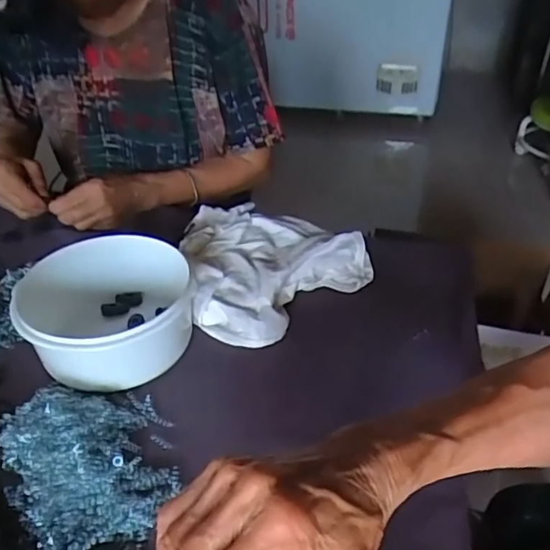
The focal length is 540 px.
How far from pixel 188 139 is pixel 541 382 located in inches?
23.49

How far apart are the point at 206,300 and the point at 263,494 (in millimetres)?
352

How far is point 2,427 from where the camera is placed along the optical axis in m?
0.433

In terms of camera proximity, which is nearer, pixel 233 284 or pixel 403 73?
pixel 233 284

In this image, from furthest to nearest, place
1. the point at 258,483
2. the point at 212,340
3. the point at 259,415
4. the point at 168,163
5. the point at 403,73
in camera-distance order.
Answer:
the point at 403,73 > the point at 168,163 > the point at 212,340 > the point at 259,415 > the point at 258,483

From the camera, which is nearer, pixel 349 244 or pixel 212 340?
pixel 212 340

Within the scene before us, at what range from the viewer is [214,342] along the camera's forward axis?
554mm

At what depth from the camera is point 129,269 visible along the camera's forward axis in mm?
582

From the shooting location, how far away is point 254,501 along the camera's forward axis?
0.223 metres

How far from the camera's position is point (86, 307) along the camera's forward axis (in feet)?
1.885

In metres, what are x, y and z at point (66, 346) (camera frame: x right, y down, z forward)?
(-0.171, 0.059, 0.445)

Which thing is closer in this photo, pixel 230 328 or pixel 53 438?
pixel 53 438

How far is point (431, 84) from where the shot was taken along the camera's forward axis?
2.386m

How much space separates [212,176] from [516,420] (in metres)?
0.577

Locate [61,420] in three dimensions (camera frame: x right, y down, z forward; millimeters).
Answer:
(-169, 115, 428)

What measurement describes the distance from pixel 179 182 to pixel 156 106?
0.360 feet

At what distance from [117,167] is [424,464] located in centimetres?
68.0

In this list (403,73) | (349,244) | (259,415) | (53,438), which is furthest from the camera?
(403,73)

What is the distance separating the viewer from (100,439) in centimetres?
43.1

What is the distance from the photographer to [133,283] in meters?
0.593

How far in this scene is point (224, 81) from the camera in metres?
0.724

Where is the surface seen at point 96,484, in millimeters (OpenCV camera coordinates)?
(-133, 156, 405)

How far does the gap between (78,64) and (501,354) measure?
0.794 m
